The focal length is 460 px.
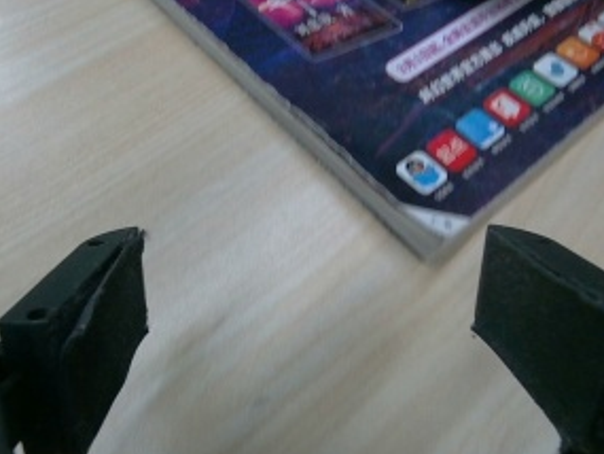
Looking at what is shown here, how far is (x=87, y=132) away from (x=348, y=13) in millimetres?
104

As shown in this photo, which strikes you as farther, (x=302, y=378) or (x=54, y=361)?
(x=302, y=378)

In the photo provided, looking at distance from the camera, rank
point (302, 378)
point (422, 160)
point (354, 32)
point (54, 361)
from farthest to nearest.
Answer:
point (354, 32) > point (422, 160) > point (302, 378) > point (54, 361)

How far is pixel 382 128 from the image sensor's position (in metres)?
0.147

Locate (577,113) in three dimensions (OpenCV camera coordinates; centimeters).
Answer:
(9.1, -3.8, 15.6)

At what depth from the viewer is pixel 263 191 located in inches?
5.71

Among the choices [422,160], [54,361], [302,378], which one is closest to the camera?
[54,361]

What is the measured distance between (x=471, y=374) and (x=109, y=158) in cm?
12.6

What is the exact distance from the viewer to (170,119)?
15.5cm

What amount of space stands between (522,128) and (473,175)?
0.089 ft

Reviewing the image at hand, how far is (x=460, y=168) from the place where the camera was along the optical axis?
0.466ft

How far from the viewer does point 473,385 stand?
0.409 ft

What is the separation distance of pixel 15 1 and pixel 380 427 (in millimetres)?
204

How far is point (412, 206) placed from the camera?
133 mm

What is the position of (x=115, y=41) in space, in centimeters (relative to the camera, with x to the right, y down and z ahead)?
(-7.1, -7.1, 17.0)

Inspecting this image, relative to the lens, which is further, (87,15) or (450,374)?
(87,15)

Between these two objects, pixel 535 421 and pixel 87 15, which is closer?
pixel 535 421

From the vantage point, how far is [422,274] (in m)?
0.137

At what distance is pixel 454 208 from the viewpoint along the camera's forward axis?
13.4cm

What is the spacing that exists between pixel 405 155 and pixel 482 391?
0.227 ft

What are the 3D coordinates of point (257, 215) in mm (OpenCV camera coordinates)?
(-14, -4, 141)

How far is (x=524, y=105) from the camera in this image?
0.513ft
